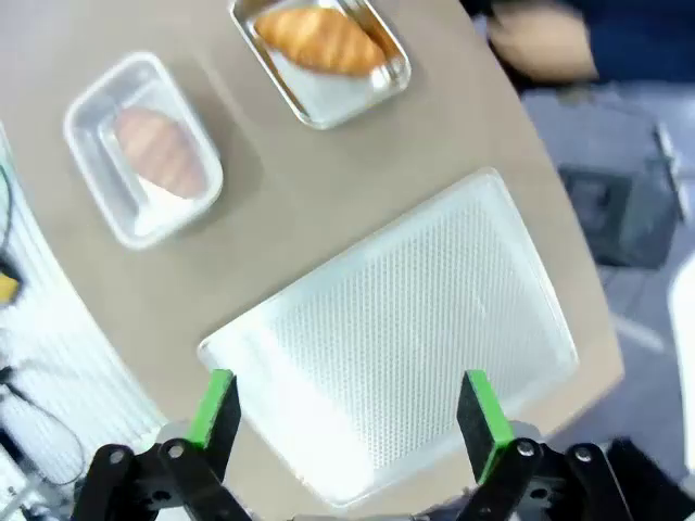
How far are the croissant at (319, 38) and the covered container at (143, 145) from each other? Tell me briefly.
The Euclidean distance from the croissant at (319, 38) to the covered container at (143, 145) measures 8.3in.
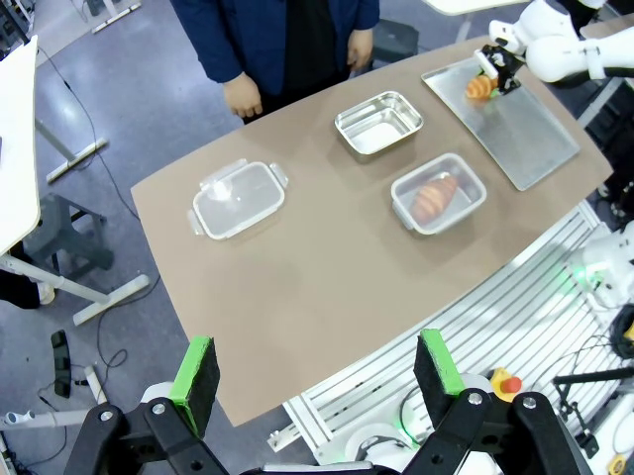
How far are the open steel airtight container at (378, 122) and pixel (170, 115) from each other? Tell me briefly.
The Euclidean distance from the open steel airtight container at (378, 122) to pixel (170, 115) measures 62.7in.
